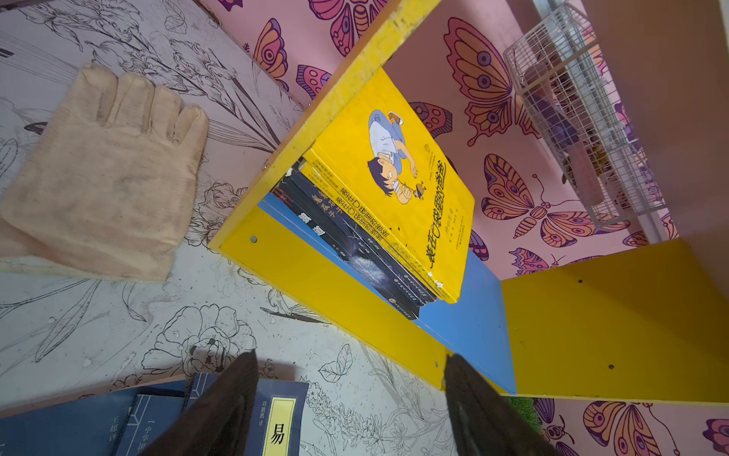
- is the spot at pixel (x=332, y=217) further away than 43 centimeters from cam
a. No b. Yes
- a
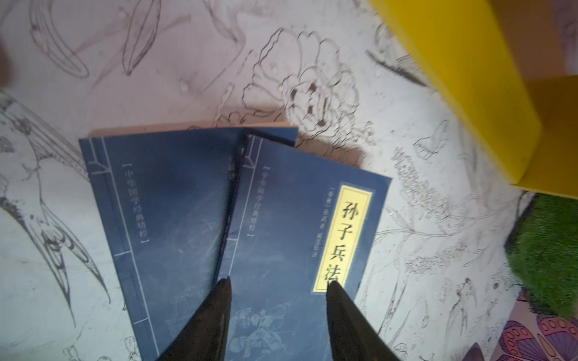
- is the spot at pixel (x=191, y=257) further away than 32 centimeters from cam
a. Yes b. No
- b
